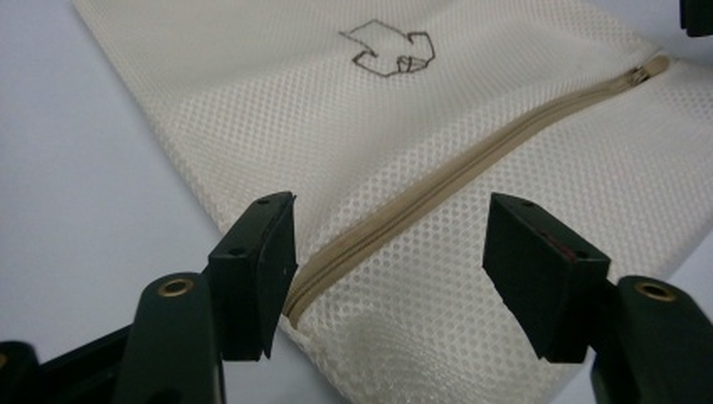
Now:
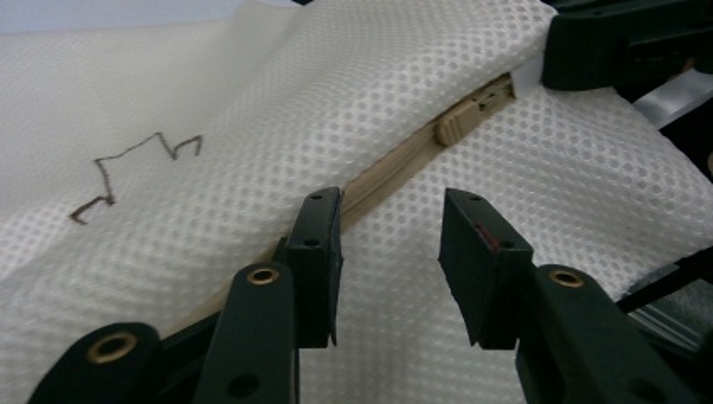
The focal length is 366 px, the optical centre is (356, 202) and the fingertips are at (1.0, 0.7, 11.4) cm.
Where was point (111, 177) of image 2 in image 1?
[362, 42]
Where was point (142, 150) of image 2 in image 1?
[373, 29]
